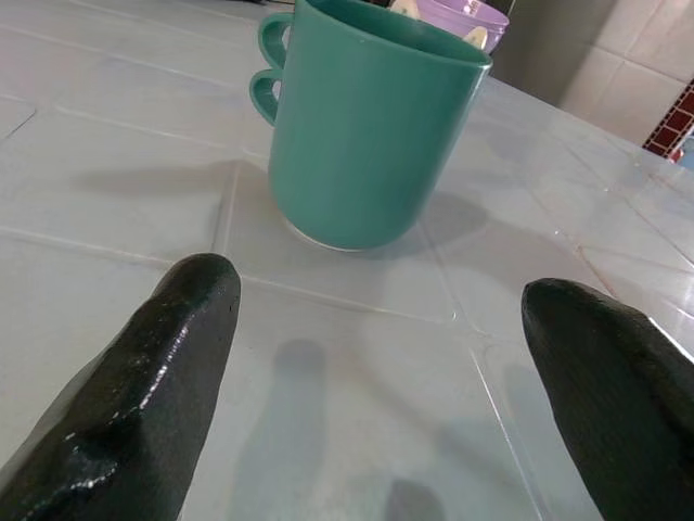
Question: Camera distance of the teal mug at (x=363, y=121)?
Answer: Somewhere near 16.3cm.

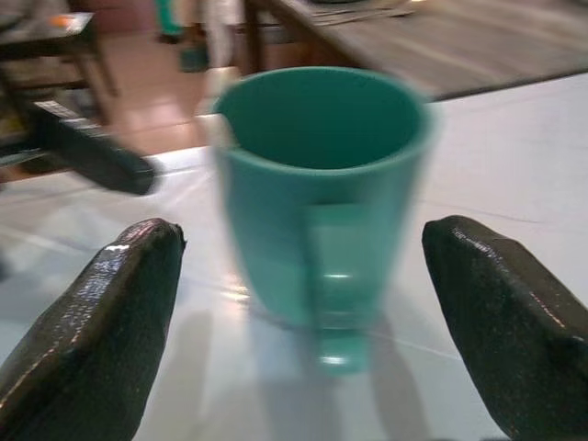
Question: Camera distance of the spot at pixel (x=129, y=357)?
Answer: Somewhere near 6.6cm.

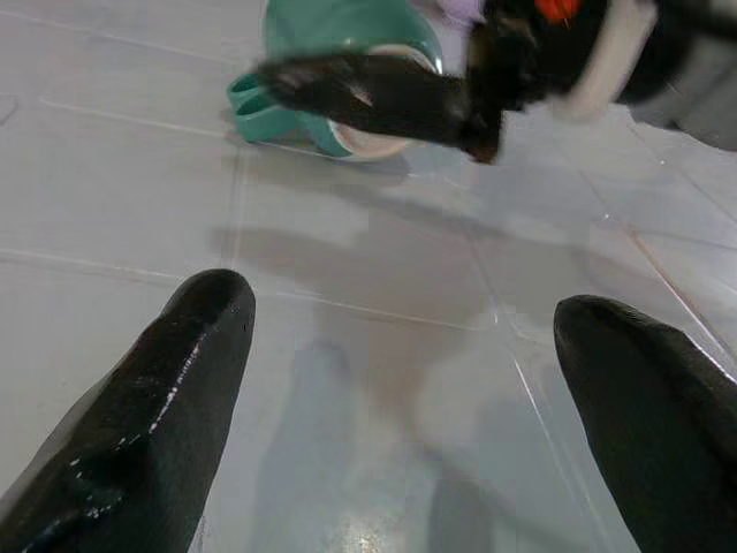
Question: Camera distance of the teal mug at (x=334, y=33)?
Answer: Somewhere near 22.4cm.

